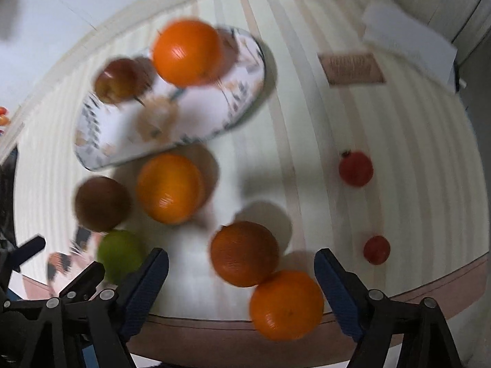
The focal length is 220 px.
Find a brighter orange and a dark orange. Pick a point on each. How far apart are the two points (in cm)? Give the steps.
Brighter orange: pixel (286, 304), depth ≈ 14.1 cm
Dark orange: pixel (243, 252), depth ≈ 15.0 cm
Gap across the image ≈ 5.0 cm
Depth gap = 15.0 − 14.1 = 0.9 cm
Straight-line distance = √(gap across the image² + depth gap²) = √(5.0² + 0.9²) = 5.1 cm
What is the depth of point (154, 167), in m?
0.174
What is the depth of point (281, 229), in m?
0.192
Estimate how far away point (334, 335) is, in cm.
17.0
